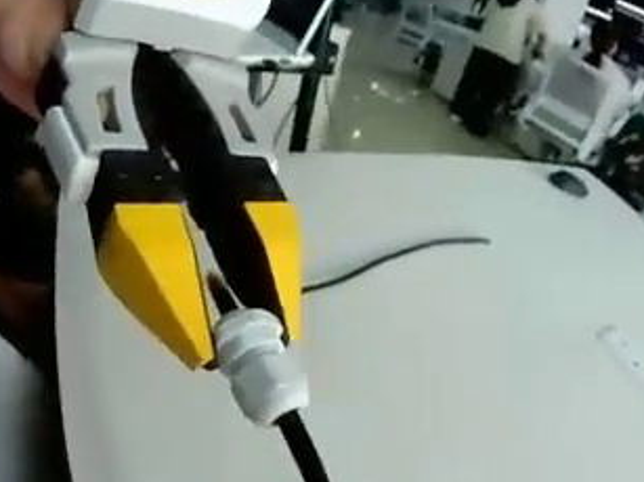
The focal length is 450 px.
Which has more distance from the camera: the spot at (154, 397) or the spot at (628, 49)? the spot at (628, 49)
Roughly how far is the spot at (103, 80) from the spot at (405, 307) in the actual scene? approximately 36.6cm
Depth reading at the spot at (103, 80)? approximately 13.8cm
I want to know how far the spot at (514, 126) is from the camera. approximately 336.2cm
